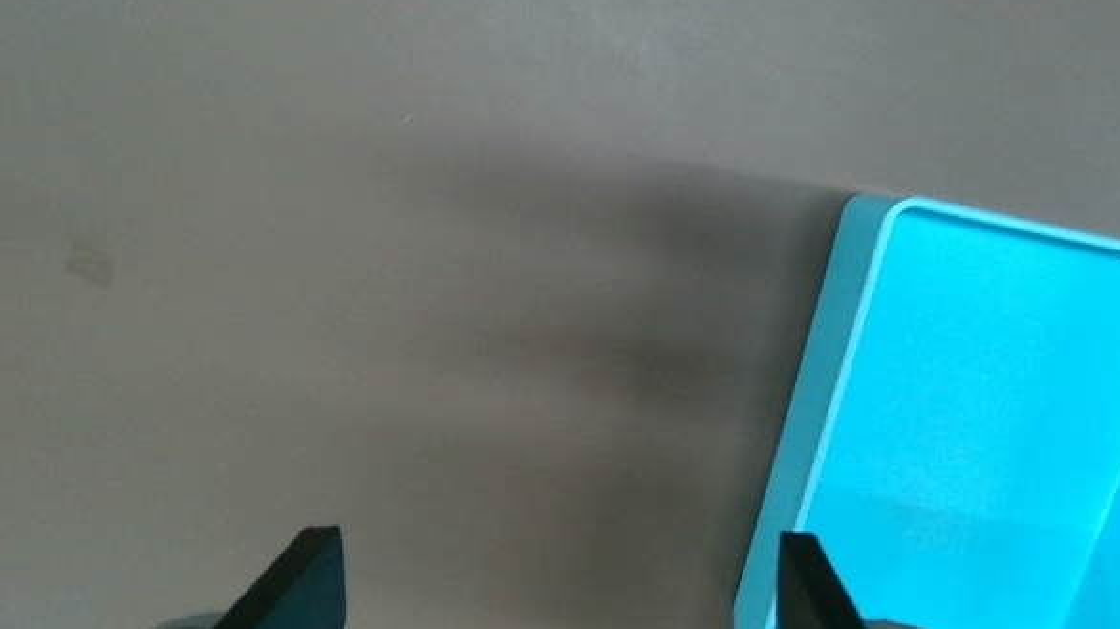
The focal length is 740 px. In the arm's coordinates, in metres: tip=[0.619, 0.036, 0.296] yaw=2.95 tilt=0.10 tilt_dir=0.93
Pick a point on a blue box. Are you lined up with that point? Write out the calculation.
Blue box: at (994, 454)
Going straight down, the gripper lands at: (615, 280)
Error right in the picture ~ 0.239 m
Error up in the picture ~ -0.115 m
Picture right, in the arm's axes = (cos(yaw), sin(yaw)) = (cos(2.95), sin(2.95)) = (-0.982, 0.190)
Picture up, in the arm's axes = (-sin(yaw), cos(yaw)) = (-0.190, -0.982)
Move = error right * picture right + error up * picture up = 0.239 * (-0.982, 0.190) + (-0.115) * (-0.190, -0.982) = (-0.213, 0.158) m
Goal = tip + move = (0.619, 0.036) + (-0.213, 0.158) = (0.406, 0.194) m
Distance to move = sqrt((-0.213)**2 + 0.158**2) = 0.265 m
Lined up (within 0.02 m)? 0.265 >= 0.02, so no
